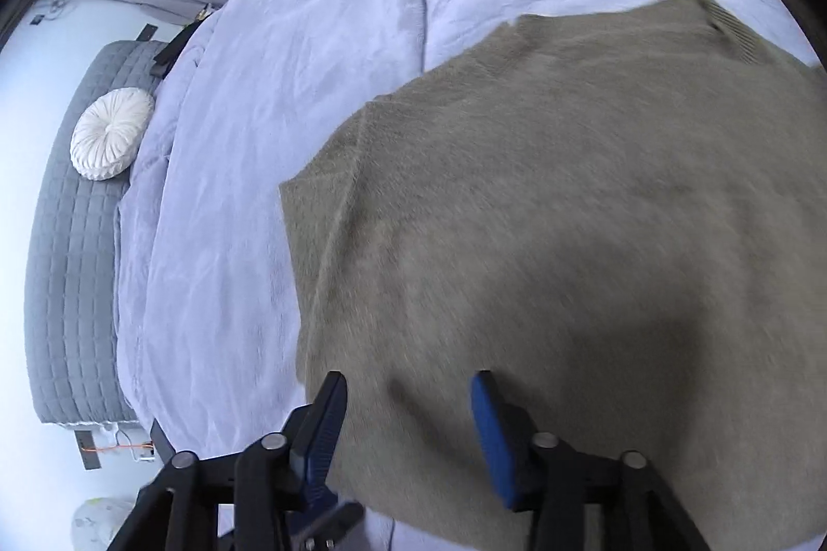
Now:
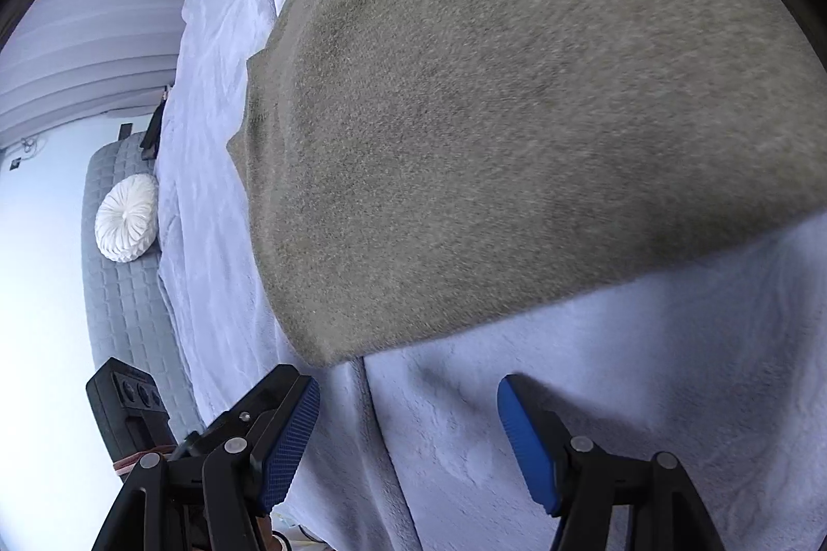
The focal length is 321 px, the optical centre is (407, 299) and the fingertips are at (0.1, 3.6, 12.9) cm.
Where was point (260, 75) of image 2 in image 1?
[384, 144]
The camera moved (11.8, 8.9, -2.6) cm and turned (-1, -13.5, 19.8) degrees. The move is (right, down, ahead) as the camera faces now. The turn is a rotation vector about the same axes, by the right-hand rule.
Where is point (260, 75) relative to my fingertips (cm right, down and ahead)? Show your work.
In image 1: (384, 144)
Lens distortion: too large to triangulate
Depth by eye ≈ 17.9 cm
Right of the camera ≈ -11.1 cm
Down from the camera ≈ -16.9 cm
From the fingertips = (right, down, depth) - fingertips = (-11.1, -16.9, 17.9) - (0.1, 3.6, 12.9) = (-11.2, -20.5, 5.0) cm
Between the fingers? no
